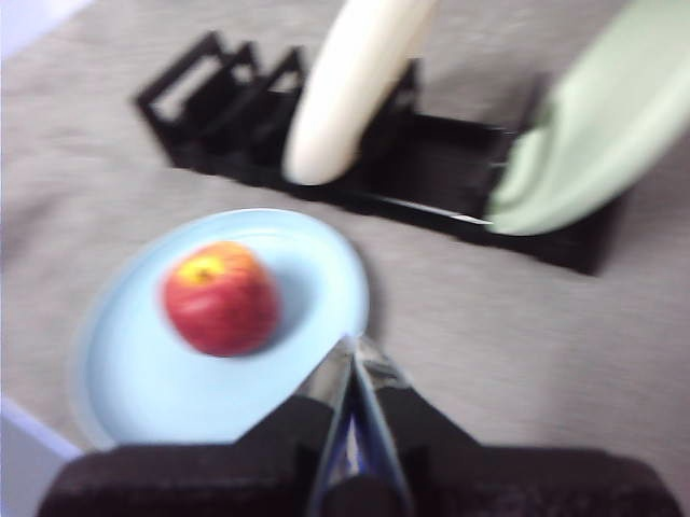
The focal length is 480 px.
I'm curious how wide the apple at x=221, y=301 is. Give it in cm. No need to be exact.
about 7cm
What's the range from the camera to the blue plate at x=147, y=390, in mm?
about 334mm
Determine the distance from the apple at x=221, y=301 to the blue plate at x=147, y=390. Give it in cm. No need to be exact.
about 10cm
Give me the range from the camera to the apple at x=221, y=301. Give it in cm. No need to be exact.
about 29cm
